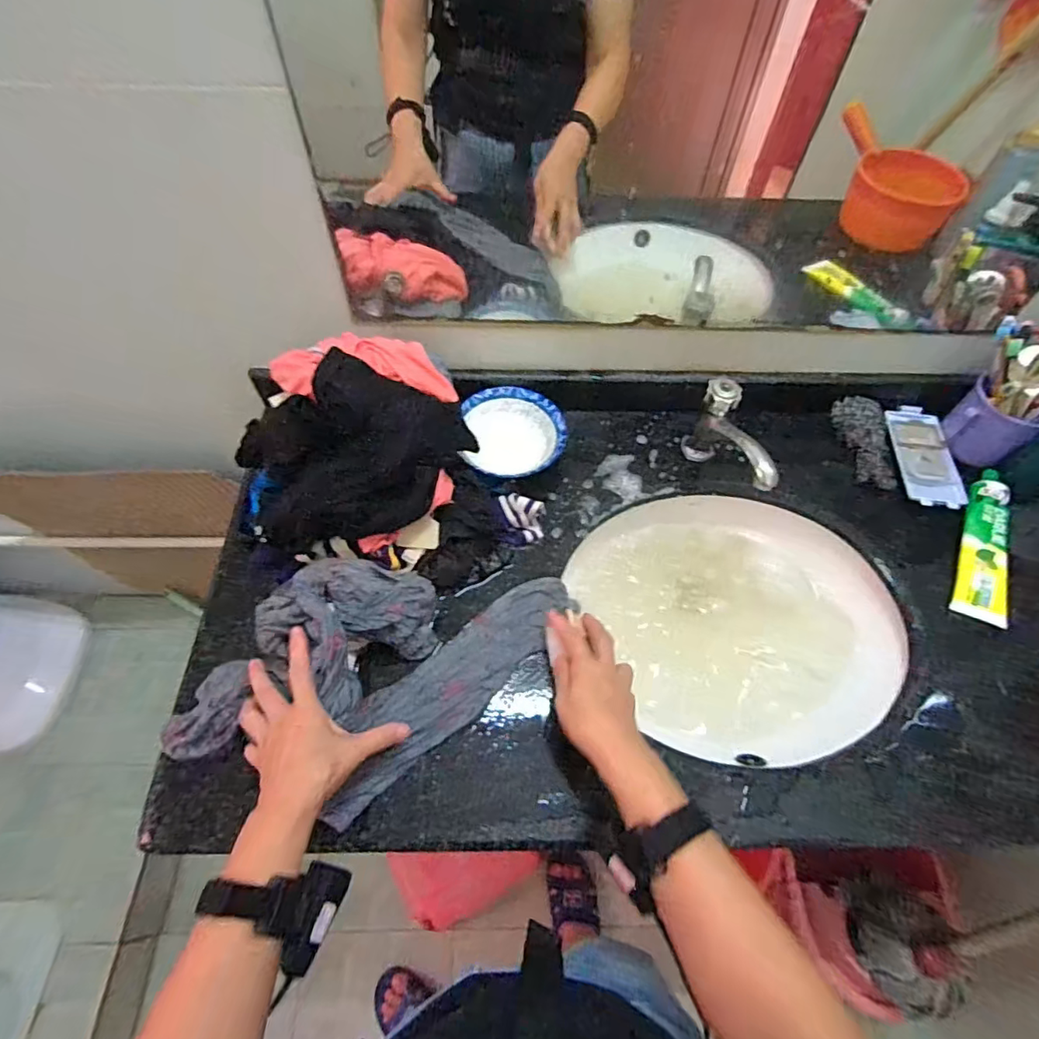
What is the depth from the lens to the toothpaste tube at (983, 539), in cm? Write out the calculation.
Edge pixels: (985, 470), (983, 623)
Real span across the view ≈ 17.8 cm
Span in the image = √((985 - 983)² + (623 - 470)²) = 153 px
Focal length ≈ 550 px
Depth = focal length × real span / span in the image = 550 × 17.8 / 153 = 64.0 cm
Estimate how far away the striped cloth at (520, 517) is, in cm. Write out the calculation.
Edge pixels: (514, 492), (514, 548)
Real span across the view ≈ 6.4 cm
Span in the image = 548 - 492 = 56 px
Depth = focal length × real span / span in the image = 550 × 6.4 / 56 = 62.9 cm
